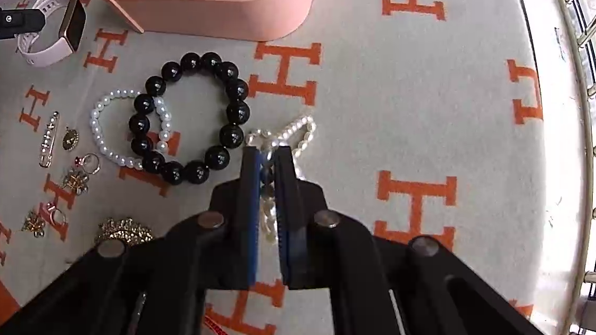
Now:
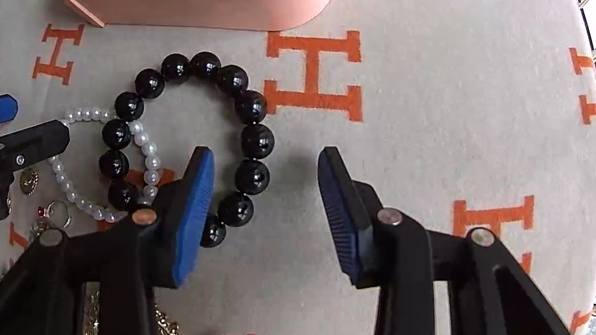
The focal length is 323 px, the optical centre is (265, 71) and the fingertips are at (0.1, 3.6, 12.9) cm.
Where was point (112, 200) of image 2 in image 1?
[133, 149]
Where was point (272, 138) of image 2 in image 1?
[248, 110]
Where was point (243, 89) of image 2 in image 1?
[233, 78]
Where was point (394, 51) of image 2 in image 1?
[347, 58]
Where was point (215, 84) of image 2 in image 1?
[215, 74]
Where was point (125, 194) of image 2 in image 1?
[143, 145]
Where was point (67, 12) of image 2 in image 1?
[116, 20]
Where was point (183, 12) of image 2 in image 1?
[199, 25]
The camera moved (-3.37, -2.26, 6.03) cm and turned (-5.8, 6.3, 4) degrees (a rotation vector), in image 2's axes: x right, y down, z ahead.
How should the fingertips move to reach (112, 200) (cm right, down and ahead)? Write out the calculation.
Same point in image 1: (133, 149)
Lens distortion: too large to triangulate
Estimated depth ≈ 13.0 cm
Right of the camera ≈ -7.2 cm
Down from the camera ≈ 6.0 cm
From the fingertips = (right, down, depth) - fingertips = (-7.2, 6.0, 13.0) - (0.1, 3.6, 12.9) = (-7.3, 2.4, 0.1) cm
If I closed now, would that point be between the fingertips? no
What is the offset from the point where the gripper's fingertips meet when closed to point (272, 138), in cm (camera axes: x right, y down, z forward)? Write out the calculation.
Same point in image 1: (248, 110)
Lens distortion: small
With the camera's turn undone = (248, 110) rotated by (5.8, -6.3, -4) degrees = (214, 80)
Shift in x = 214 - 272 = -58 px
Pixels from centre = 214 - 265 = -51 px
Depth = (focal length * move right - pixels from centre * move ahead) / shift = (323 * (-3.37) - (-51) * 6.03) / (-58) = (-1088.51 - (-307.53)) / (-58) = -780.98 / (-58) = 13.5 cm
Right of the camera = (x - centre x) * depth / focal length = (272 - 265) * 13.5 / 323 = 0.3 cm
Down from the camera = (y - centre y) * depth / focal length = (138 - 71) * 13.5 / 323 = 2.8 cm
From the fingertips = (right, down, depth) - fingertips = (0.3, 2.8, 13.5) - (0.1, 3.6, 12.9) = (0.2, -0.8, 0.6) cm
If I closed now, would that point be between the fingertips? maybe
